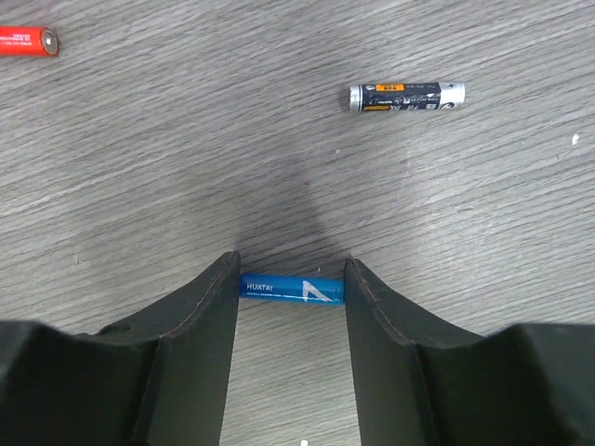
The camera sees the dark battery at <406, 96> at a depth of 0.131 meters.
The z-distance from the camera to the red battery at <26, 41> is 0.132 meters.
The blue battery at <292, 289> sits 0.146 meters from the camera.
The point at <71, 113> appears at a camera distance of 0.145 meters.
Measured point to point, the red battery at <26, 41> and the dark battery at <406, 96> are 0.140 meters apart.
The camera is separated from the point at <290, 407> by 0.162 meters.
